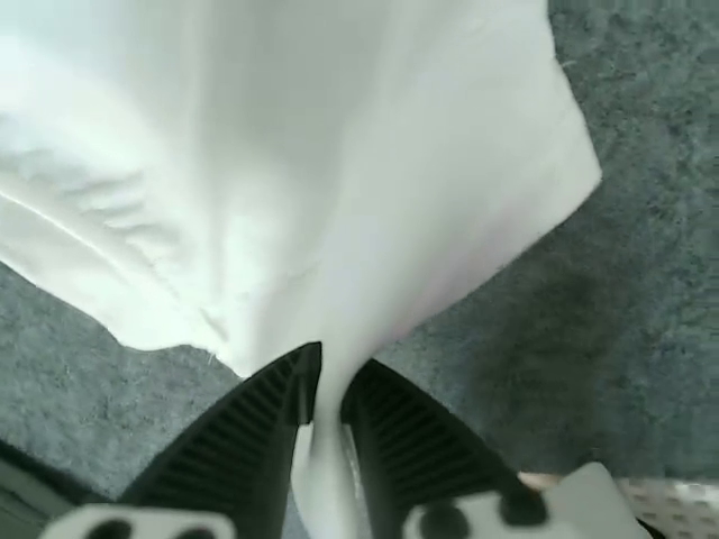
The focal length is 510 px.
I want to know how far the spot at (78,476) is from the camera. No need to be exact. approx. 229 mm
How far into the scene is the spot at (252,147), counting from the camera? No need to be exact. approx. 161 mm
ok so the spot at (660,417) and the spot at (296,126), which one is further away from the camera in this shot the spot at (660,417)
